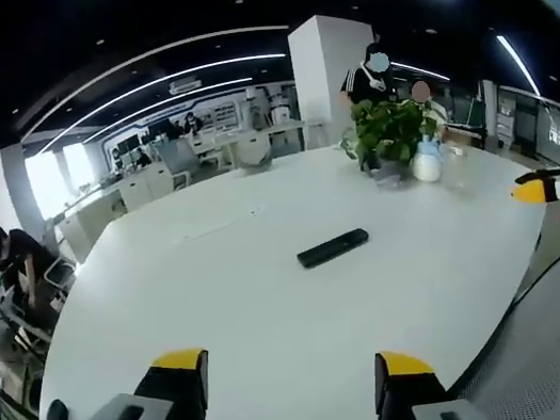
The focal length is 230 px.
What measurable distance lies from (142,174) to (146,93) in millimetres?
3500

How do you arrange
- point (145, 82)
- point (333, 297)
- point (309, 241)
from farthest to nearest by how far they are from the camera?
point (145, 82), point (309, 241), point (333, 297)

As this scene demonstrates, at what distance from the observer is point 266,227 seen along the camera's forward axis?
21.79 inches

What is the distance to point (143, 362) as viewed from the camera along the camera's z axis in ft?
0.818

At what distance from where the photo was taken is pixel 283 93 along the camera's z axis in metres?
5.034

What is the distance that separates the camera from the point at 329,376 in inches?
8.14

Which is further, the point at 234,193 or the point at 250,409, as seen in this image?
the point at 234,193

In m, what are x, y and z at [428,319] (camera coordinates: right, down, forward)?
(0.208, 0.147, 0.237)

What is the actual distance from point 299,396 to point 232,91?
5821 millimetres

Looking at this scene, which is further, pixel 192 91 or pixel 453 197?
pixel 192 91

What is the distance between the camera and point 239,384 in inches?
8.48

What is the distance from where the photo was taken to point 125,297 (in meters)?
0.401

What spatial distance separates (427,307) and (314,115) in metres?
3.500

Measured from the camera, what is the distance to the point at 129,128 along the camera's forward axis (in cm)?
443.8

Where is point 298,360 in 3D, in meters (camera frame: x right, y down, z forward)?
(0.021, 0.188, 0.236)

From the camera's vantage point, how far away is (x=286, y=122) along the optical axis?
3439 mm

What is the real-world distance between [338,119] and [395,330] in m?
3.100

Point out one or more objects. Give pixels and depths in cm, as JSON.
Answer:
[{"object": "potted plant", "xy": [389, 132], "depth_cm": 64.7}, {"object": "white table", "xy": [260, 319], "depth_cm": 30.9}]
